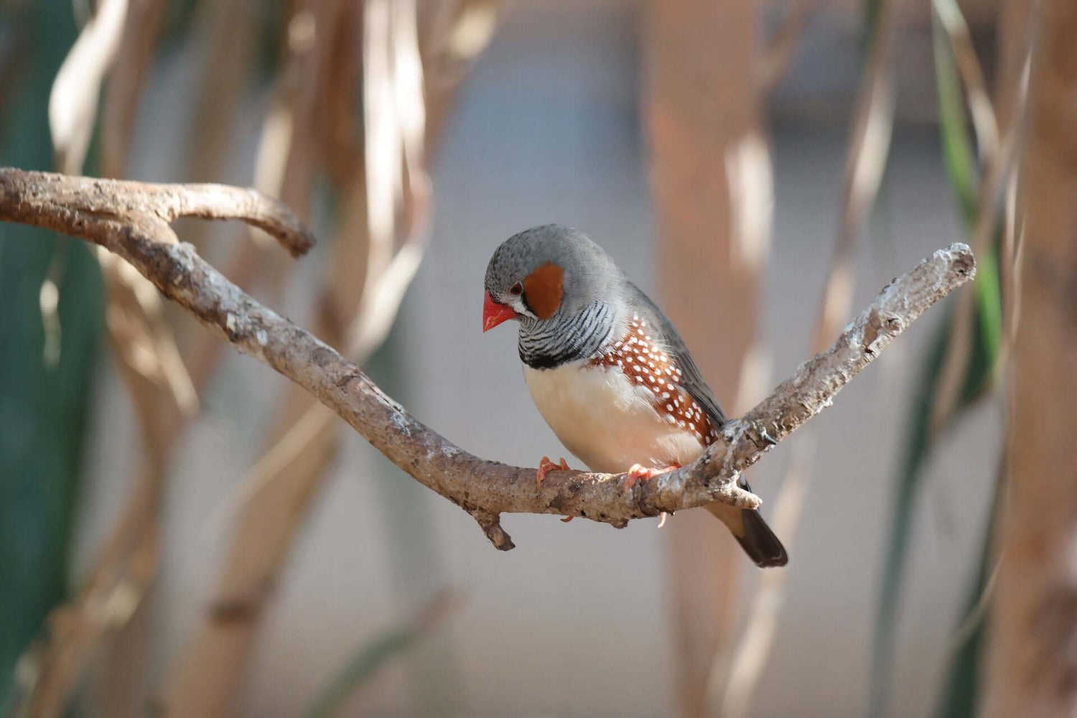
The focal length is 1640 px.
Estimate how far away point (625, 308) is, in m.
0.40
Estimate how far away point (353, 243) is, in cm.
52.2
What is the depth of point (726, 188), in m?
0.47
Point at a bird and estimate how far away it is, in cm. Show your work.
Pixel: (609, 369)
Opposite edges: (505, 240), (767, 566)
Size in pixels = √((767 − 505)² + (566 − 240)²) = 418 px
Real size ≈ 10.0 cm
Distance from the camera = focal length × real size ÷ size in pixels = 1640 × 10.0 ÷ 418 = 39.2 cm
